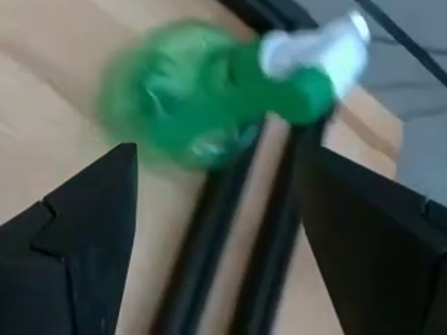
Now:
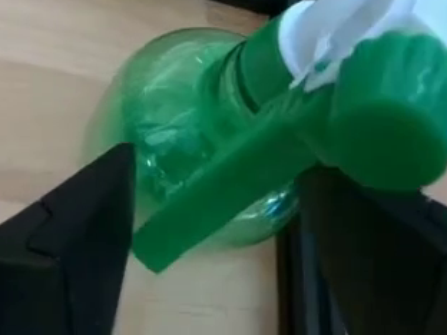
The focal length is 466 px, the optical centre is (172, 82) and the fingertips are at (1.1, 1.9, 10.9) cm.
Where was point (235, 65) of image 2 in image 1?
[228, 60]
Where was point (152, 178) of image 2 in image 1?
[152, 105]
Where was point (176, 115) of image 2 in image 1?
[180, 73]
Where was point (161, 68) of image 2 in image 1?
[177, 40]
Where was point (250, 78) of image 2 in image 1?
[236, 69]
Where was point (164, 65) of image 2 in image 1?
[179, 39]
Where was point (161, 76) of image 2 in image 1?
[176, 46]
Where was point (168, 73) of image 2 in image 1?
[181, 46]
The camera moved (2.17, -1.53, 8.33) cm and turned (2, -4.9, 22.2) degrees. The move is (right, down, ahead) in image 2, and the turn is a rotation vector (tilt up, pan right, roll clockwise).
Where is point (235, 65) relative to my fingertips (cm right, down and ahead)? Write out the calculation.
Match in image 1: (228, 60)
Lens distortion: small
Corrected for the turn = (228, 60) rotated by (-2, 4.9, -22.2) degrees = (258, 48)
Shift in x = 258 − 235 = 23 px
Pixels from centre = 258 − 172 = 86 px
Depth = (focal length × move right − pixels from centre × move ahead) ÷ shift = (466 × 2.17 − 86 × 8.33) ÷ 23 = (1011.22 − 716.38) ÷ 23 = 294.84 ÷ 23 = 12.8 cm
Right of the camera = (x − centre x) × depth ÷ focal length = (235 − 172) × 12.8 ÷ 466 = 1.7 cm
Down from the camera = (y − centre y) × depth ÷ focal length = (65 − 82) × 12.8 ÷ 466 = -0.5 cm
Offset = (right, down, depth) − fingertips = (1.7, -0.5, 12.8) − (1.1, 1.9, 10.9) = (0.6, -2.4, 1.9) cm
Between the fingers? no
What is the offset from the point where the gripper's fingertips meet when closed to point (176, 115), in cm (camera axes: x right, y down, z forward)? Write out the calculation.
Match in image 1: (180, 73)
Lens distortion: small
Corrected for the turn = (180, 73) rotated by (-2, 4.9, -22.2) degrees = (218, 79)
Shift in x = 218 − 176 = 42 px
Pixels from centre = 218 − 172 = 46 px
Depth = (focal length × move right − pixels from centre × move ahead) ÷ shift = (466 × 2.17 − 46 × 8.33) ÷ 42 = (1011.22 − 383.18) ÷ 42 = 628.04 ÷ 42 = 15.0 cm
Right of the camera = (x − centre x) × depth ÷ focal length = (176 − 172) × 15.0 ÷ 466 = 0.1 cm
Down from the camera = (y − centre y) × depth ÷ focal length = (115 − 82) × 15.0 ÷ 466 = 1.1 cm
Offset = (right, down, depth) − fingertips = (0.1, 1.1, 15.0) − (1.1, 1.9, 10.9) = (-1.0, -0.8, 4.1) cm
Between the fingers? no
